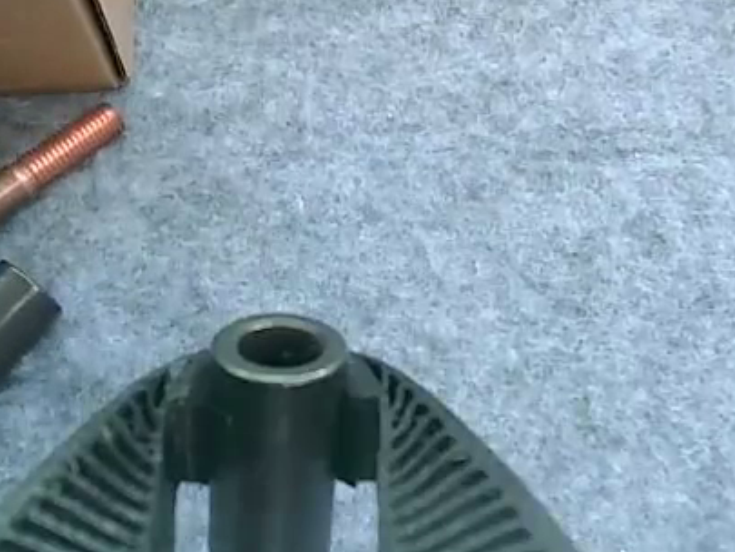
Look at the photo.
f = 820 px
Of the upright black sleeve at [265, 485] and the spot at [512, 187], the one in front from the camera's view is the upright black sleeve at [265, 485].
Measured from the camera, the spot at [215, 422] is eleven centimetres away.
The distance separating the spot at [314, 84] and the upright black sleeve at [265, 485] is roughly thirteen centimetres.
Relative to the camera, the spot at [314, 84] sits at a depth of twenty-one centimetres.
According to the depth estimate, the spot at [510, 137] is twenty-one centimetres from the camera.
